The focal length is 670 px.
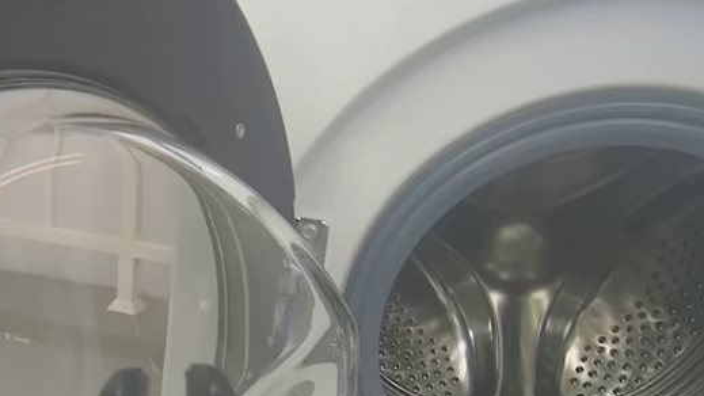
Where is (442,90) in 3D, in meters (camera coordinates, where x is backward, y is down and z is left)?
(-0.442, -0.064, -0.052)

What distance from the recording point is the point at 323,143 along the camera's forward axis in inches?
17.37

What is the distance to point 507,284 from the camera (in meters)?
0.695

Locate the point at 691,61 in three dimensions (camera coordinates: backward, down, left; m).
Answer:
(-0.435, -0.074, -0.183)

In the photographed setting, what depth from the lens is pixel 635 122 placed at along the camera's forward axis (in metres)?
0.444

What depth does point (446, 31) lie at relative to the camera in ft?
1.385

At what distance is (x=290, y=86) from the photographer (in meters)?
0.431

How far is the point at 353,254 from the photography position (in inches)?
18.41

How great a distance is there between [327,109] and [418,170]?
7.2 cm

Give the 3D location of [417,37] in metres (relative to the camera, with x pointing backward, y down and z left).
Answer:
(-0.423, -0.092, -0.035)

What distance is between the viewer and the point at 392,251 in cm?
46.9

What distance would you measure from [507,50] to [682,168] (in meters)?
0.128

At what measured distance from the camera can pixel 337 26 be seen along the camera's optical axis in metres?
0.425

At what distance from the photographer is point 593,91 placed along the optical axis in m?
0.440
